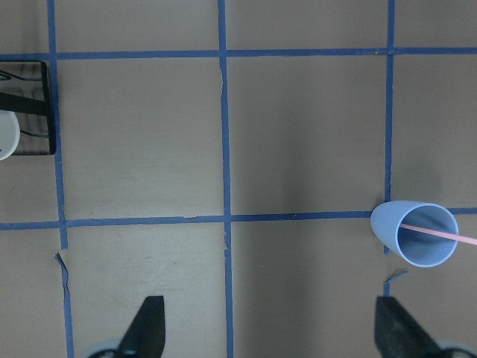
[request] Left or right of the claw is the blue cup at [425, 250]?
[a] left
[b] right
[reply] [b] right
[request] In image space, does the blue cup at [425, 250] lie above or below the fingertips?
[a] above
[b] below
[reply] [a] above
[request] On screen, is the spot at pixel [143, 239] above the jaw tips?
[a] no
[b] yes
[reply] [b] yes
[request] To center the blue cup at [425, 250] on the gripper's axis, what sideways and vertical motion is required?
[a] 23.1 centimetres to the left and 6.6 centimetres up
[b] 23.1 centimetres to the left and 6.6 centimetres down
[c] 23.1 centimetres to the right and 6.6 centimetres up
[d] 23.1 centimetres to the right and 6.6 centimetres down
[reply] [d] 23.1 centimetres to the right and 6.6 centimetres down
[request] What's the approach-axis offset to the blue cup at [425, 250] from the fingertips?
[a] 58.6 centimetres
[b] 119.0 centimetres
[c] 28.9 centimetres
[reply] [c] 28.9 centimetres
